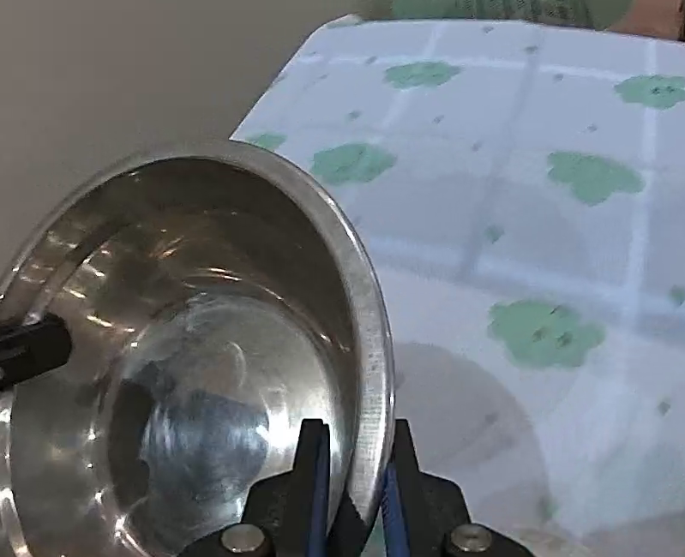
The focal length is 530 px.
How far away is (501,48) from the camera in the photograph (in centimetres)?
43.6

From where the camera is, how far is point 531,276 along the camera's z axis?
1.006 ft

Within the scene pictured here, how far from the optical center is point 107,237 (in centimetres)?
19.0

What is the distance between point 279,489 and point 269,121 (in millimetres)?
433

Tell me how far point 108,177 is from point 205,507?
0.405ft

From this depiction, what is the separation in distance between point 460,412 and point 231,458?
145 millimetres

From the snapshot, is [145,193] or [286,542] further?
[145,193]

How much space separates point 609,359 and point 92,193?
264 mm

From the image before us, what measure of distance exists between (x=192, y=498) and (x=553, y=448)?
0.18 meters

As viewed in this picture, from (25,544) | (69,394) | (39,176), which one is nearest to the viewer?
(25,544)

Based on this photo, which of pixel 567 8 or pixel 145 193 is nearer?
pixel 145 193

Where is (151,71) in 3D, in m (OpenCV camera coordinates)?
(-0.277, -0.303, 0.691)

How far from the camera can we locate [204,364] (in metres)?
0.19

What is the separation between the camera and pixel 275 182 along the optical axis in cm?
14.7

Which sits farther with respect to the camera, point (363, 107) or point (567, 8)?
point (567, 8)

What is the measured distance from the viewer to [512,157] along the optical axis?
361 mm

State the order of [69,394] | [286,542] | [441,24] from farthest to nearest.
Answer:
1. [441,24]
2. [69,394]
3. [286,542]

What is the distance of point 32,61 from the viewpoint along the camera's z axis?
1.716 feet

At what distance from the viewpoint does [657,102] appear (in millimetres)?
344

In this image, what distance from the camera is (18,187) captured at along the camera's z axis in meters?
0.55

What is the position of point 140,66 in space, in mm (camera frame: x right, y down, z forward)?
(-287, -304, 671)

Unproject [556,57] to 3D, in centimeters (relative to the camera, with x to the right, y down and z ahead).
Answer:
(18.6, -19.5, 40.6)

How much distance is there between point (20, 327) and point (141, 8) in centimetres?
63.8
